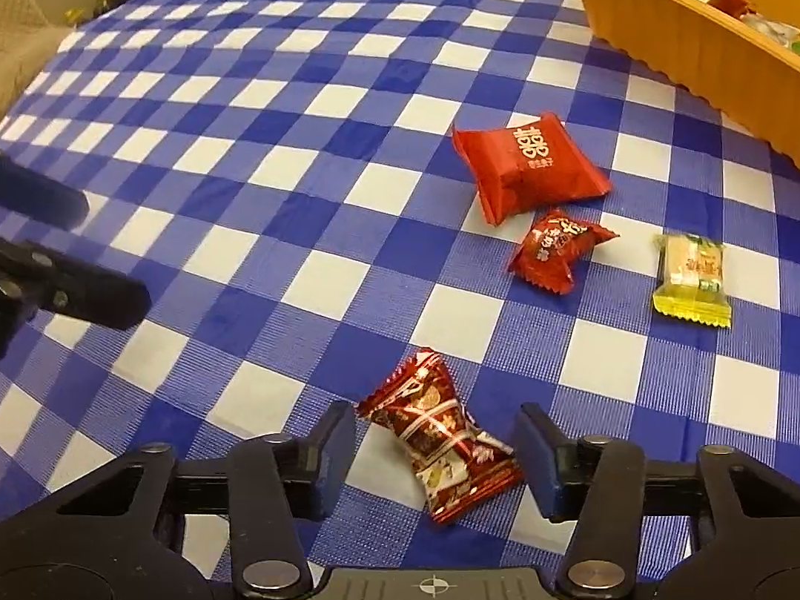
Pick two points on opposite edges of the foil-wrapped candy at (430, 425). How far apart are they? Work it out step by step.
True size ≈ 4.9 cm
Opposite edges: (393, 370), (483, 502)
Apparent size = √((483 − 393)² + (502 − 370)²) = 160 px
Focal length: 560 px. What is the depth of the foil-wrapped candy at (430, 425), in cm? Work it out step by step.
Distance from the camera = focal length × true size ÷ apparent size = 560 × 4.9 ÷ 160 = 17.1 cm
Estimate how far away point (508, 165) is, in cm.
21.0
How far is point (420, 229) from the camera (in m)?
0.230
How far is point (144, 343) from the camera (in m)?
0.205
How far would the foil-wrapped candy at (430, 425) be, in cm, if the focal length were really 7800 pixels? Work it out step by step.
Distance from the camera = focal length × true size ÷ apparent size = 7800 × 4.9 ÷ 160 = 238.9 cm
